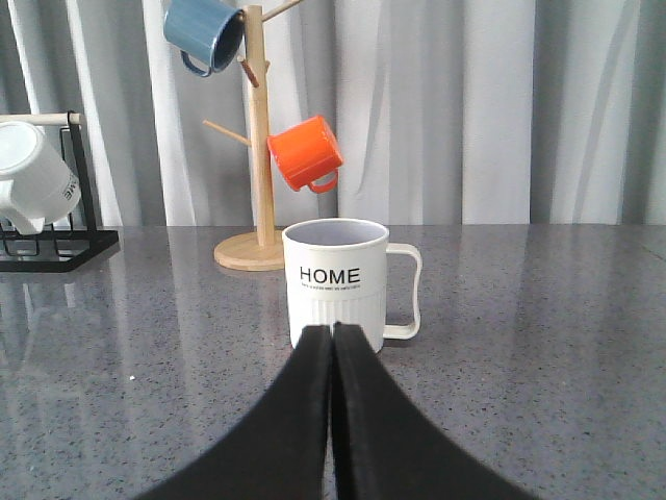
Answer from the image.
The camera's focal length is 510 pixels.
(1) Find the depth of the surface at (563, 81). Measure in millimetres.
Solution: 692
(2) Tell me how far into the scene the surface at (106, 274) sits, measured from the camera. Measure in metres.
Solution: 0.592
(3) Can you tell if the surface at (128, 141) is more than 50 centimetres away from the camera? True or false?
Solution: true
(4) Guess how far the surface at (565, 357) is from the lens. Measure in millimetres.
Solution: 394
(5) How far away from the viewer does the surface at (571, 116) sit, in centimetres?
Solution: 69.9
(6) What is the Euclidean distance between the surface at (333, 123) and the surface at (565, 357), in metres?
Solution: 0.468
